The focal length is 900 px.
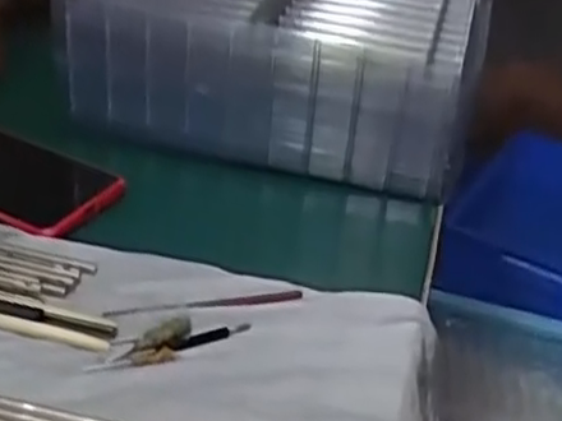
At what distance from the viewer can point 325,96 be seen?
560mm

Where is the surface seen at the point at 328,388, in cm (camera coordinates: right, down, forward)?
(2.3, 8.6, 43.6)

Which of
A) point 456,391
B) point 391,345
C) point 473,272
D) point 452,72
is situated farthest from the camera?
point 473,272

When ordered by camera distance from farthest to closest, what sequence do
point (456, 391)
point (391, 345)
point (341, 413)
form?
point (456, 391) → point (391, 345) → point (341, 413)

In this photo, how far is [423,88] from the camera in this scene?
54.5 centimetres

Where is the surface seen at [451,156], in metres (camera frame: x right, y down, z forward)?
(0.111, -0.035, 0.583)

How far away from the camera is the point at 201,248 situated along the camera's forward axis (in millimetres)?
612

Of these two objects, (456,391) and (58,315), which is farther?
(456,391)

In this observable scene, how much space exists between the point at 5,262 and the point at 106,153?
0.15 metres

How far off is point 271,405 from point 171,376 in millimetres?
50

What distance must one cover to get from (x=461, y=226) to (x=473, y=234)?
2.1 centimetres

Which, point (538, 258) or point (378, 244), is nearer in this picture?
point (378, 244)

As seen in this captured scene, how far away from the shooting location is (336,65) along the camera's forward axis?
0.55m

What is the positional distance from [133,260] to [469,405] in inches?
17.53

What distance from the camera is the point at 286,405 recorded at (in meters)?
0.43

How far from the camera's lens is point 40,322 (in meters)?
0.46

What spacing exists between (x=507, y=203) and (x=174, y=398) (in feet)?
3.44

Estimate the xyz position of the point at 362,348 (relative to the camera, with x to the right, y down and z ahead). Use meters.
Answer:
(0.041, 0.071, 0.460)

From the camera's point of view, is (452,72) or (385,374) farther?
(452,72)

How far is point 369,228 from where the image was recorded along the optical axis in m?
0.58

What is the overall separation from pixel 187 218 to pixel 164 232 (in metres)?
0.02

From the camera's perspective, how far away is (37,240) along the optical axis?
0.51m

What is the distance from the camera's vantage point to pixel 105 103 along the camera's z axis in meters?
0.58
